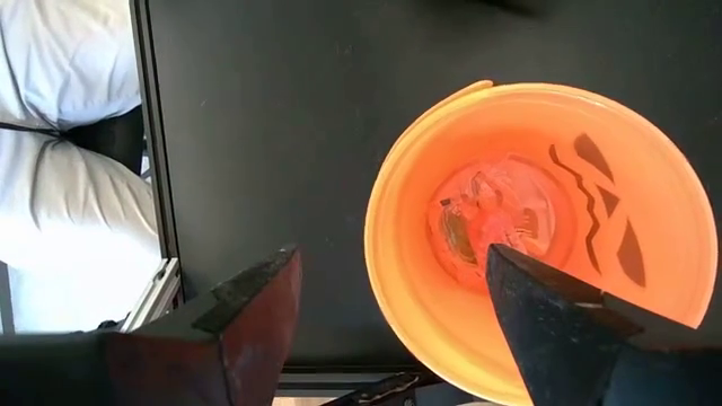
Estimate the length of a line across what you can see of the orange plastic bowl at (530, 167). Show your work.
Physical span ≈ 14.0 cm
Edges: (378, 300), (685, 159)
Apparent span = √((685 - 378)² + (300 - 159)²) = 338 px
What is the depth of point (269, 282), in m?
0.08
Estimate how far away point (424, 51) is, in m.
0.29
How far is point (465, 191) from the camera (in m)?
0.27
